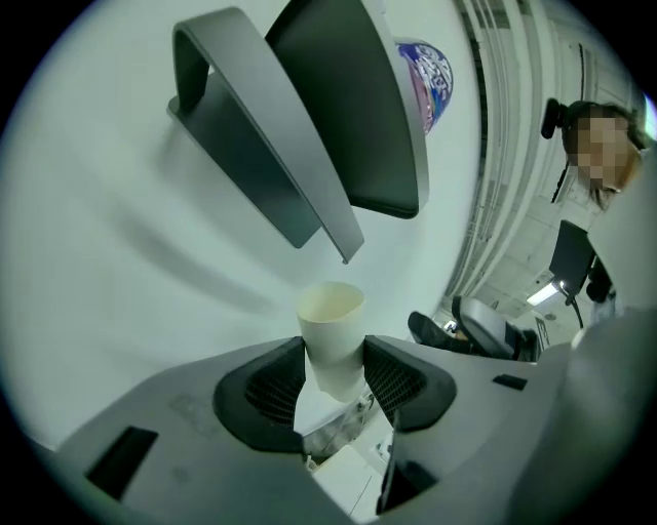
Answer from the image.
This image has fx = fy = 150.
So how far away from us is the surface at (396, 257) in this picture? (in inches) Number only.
13.2

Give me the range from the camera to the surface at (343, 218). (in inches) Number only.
3.1

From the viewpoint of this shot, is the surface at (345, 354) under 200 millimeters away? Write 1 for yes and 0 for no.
1

